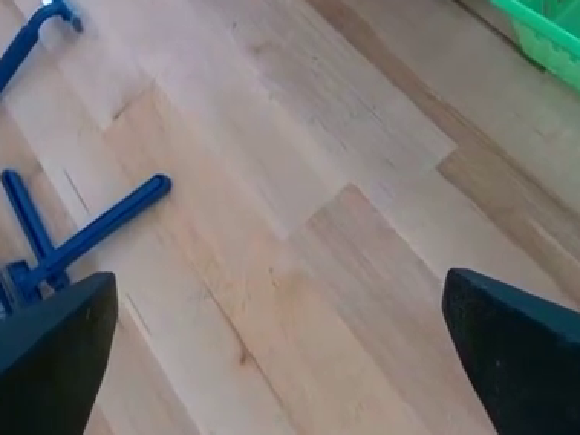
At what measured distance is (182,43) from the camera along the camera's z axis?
27.3 centimetres

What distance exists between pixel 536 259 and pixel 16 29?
0.335 meters

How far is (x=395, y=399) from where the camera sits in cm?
21.4

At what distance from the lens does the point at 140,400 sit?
9.86 inches

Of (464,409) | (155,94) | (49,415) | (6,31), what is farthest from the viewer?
(6,31)

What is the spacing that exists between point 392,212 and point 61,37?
0.234 m

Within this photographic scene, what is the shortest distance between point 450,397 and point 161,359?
137 millimetres

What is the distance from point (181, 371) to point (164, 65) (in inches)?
6.54

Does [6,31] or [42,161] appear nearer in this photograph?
[42,161]

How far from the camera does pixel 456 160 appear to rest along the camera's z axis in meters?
0.220

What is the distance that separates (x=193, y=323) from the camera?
24.7 cm

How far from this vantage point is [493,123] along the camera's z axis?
217mm

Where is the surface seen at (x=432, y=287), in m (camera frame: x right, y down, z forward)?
(0.059, 0.029, 0.215)

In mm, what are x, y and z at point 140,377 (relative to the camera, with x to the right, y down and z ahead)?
(-78, 83, 252)

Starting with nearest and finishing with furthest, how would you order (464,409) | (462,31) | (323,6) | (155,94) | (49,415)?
1. (49,415)
2. (464,409)
3. (462,31)
4. (323,6)
5. (155,94)

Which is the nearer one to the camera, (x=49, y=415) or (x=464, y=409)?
(x=49, y=415)

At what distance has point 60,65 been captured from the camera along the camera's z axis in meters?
0.301

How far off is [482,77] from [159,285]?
0.182m

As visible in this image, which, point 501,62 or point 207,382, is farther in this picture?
point 207,382

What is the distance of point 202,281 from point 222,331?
0.089ft

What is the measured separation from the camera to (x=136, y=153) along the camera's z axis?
27.3 centimetres

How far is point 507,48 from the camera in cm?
22.0

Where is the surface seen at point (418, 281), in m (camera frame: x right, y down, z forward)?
(0.054, 0.027, 0.218)
